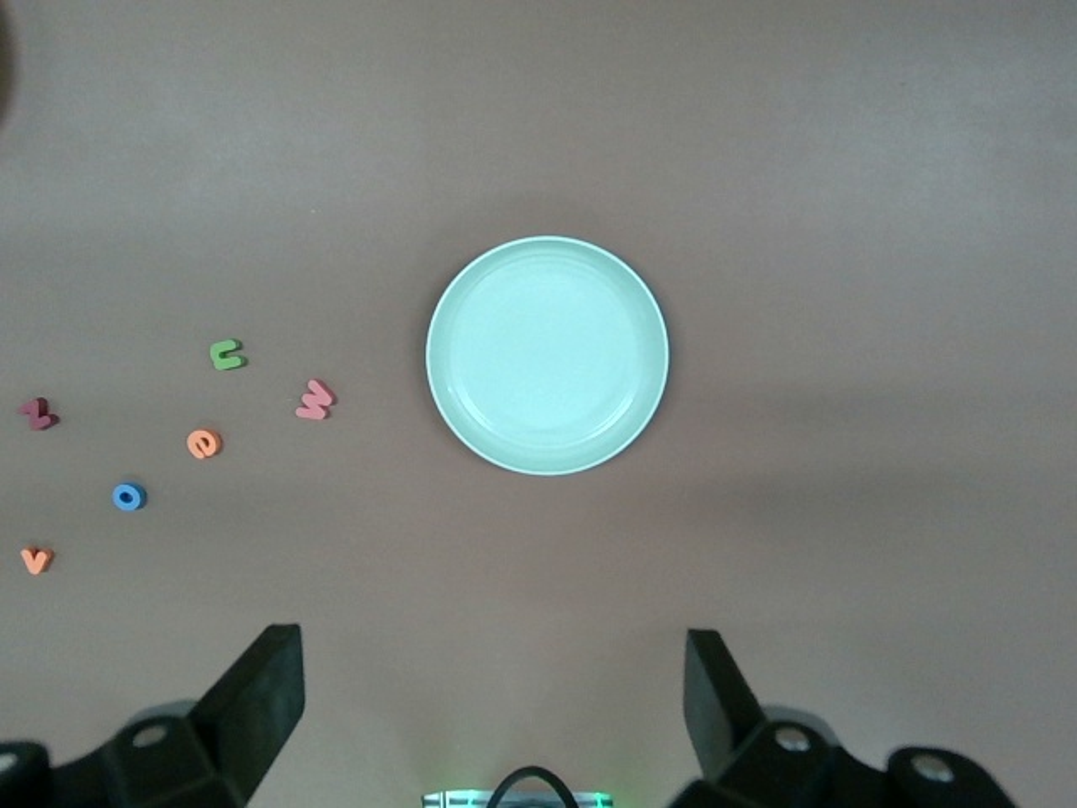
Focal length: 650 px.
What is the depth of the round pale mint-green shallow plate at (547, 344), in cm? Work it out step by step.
Actual span: about 19.8 cm
Edge pixels: (426, 355), (667, 355)
Span in the image = 667 - 426 = 241 px
Distance = focal length * actual span / span in the image = 650 * 19.8 / 241 = 53.4 cm
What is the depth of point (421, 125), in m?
0.515
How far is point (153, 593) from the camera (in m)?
0.615
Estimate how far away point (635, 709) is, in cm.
64.2
